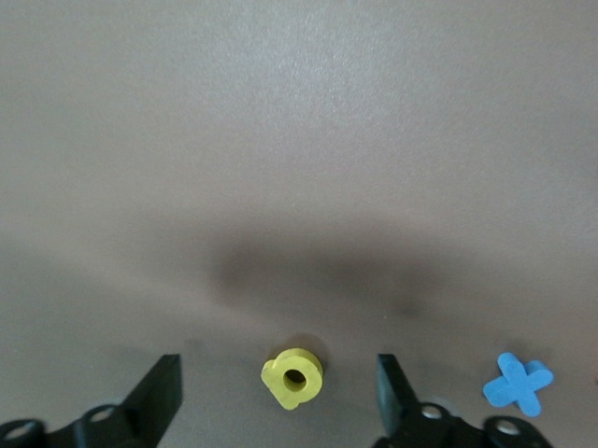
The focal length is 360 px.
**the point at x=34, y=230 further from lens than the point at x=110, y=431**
yes

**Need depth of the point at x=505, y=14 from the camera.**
14.0 cm

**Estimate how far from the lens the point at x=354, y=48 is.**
14.5 cm

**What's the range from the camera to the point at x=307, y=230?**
15.9 cm

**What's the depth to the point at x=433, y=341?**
16.6 cm

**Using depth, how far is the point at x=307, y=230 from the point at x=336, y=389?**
8.0 cm

